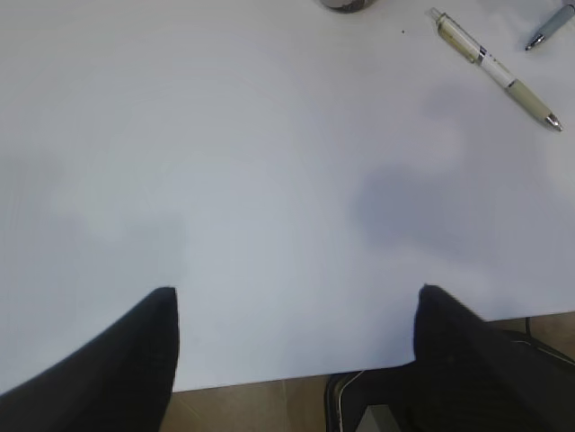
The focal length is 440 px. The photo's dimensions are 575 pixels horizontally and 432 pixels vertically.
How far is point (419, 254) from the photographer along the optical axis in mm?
353

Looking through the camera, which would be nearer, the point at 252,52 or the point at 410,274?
the point at 410,274

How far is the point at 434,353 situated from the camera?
0.106m

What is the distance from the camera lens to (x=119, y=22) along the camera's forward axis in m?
0.407

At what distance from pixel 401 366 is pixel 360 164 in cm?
16.6

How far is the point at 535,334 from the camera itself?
35.1 centimetres

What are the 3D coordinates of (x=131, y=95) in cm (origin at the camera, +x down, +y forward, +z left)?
(-9.3, 39.2, 13.8)

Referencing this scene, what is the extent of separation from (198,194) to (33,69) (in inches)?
7.57

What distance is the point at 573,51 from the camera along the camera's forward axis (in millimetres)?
383

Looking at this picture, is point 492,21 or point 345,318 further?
point 492,21

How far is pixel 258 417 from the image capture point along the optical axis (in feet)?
3.011

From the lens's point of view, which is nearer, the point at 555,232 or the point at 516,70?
the point at 555,232

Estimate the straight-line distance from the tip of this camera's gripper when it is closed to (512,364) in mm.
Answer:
56

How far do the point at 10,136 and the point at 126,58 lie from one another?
0.120 metres

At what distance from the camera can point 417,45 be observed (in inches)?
15.38

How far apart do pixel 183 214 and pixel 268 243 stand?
75 mm

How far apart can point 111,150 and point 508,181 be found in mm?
332

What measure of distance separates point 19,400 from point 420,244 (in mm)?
321

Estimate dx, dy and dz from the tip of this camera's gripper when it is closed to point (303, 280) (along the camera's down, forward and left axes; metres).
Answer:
(0.031, 0.232, -0.010)

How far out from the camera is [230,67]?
394 mm

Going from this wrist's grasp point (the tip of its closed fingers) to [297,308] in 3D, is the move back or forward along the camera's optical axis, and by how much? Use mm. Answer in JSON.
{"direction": "forward", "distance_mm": 227}

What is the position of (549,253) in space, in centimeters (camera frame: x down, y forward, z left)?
(4.0, 34.8, -20.4)

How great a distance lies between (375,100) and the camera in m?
0.382

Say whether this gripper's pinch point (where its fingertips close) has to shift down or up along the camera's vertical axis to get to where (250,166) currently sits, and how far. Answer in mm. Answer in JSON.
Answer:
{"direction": "up", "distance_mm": 61}

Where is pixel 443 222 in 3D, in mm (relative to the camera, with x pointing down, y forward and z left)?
(17, 357, -125)
